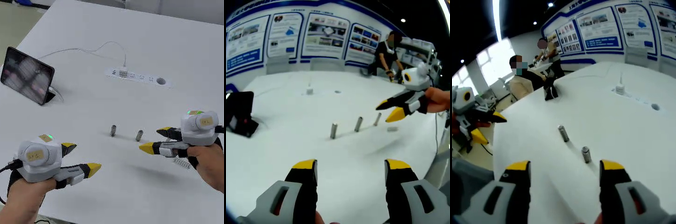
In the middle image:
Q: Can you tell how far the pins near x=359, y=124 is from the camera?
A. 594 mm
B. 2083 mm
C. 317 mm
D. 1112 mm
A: C
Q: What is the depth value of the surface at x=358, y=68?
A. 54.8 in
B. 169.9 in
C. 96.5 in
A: C
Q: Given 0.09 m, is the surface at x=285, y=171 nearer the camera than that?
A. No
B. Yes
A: A
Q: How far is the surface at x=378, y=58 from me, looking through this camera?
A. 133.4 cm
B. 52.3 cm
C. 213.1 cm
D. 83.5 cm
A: A
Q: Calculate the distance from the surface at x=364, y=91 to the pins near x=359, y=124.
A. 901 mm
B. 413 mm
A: B
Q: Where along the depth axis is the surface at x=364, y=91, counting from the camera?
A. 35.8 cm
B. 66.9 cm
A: B
